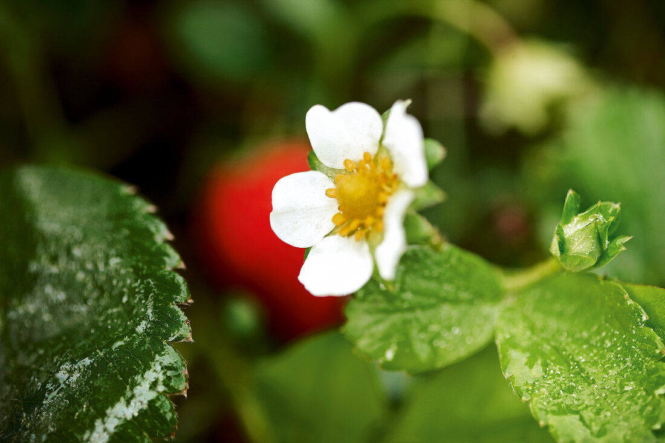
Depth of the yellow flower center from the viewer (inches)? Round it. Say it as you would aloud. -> Four inches
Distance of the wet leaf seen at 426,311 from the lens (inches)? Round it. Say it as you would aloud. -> Four inches
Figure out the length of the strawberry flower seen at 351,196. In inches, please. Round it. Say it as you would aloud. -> One inch
